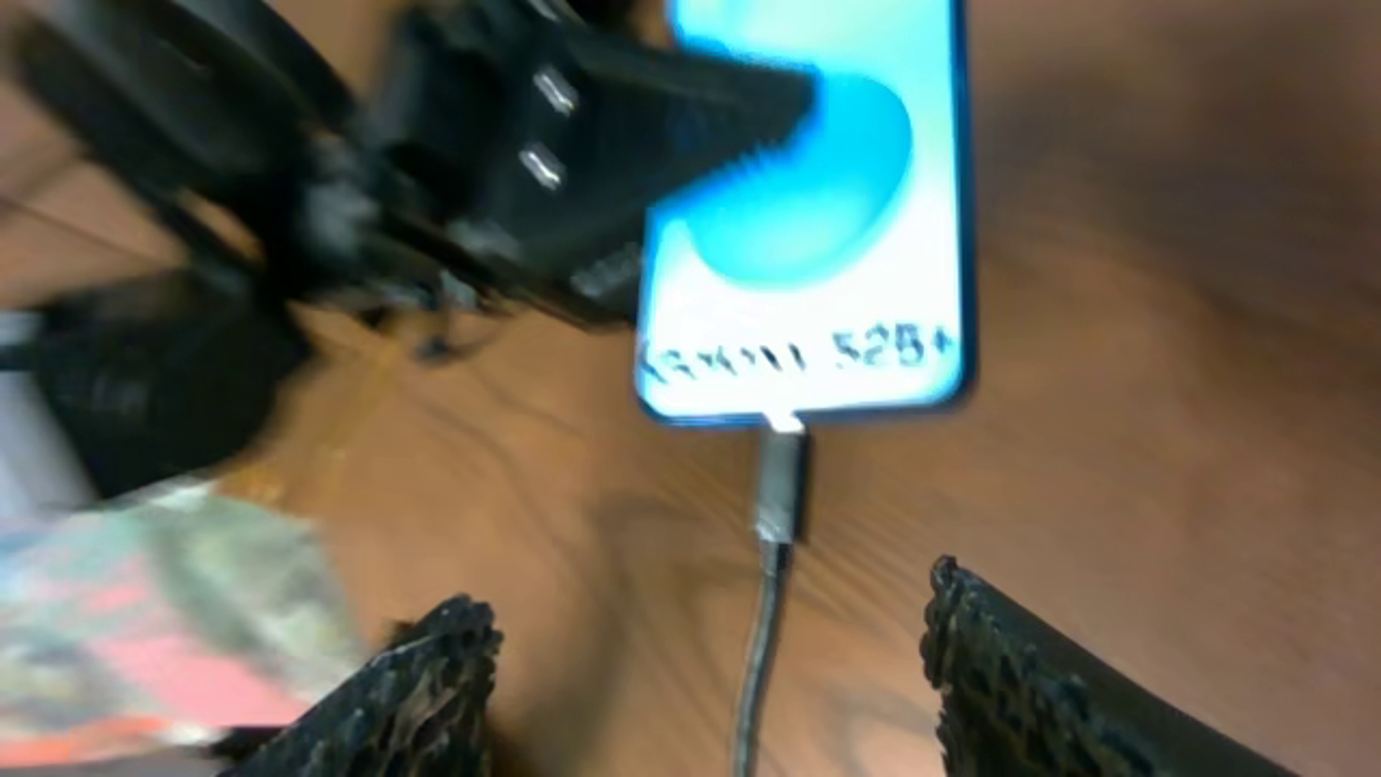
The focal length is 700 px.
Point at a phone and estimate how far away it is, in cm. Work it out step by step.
Location: (808, 316)
Edges: (650, 212), (972, 212)
Size in the image = 972 − 650 = 322 px
Physical size ≈ 7.3 cm
Distance = focal length × physical size ÷ size in the image = 700 × 7.3 ÷ 322 = 15.9 cm
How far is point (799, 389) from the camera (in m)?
0.144
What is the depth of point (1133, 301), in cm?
29.4
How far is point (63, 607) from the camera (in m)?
0.719
